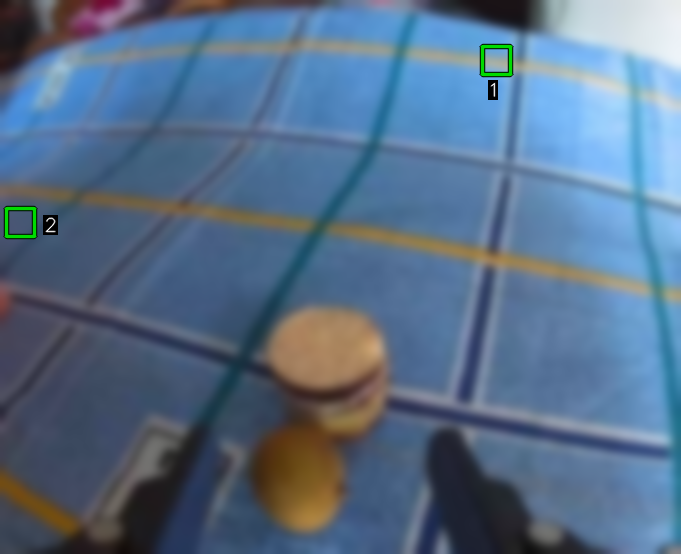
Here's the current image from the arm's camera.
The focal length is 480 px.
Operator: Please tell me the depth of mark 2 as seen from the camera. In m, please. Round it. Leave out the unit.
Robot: 0.24
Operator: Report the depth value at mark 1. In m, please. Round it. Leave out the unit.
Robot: 0.27
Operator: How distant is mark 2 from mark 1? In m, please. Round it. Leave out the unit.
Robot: 0.31
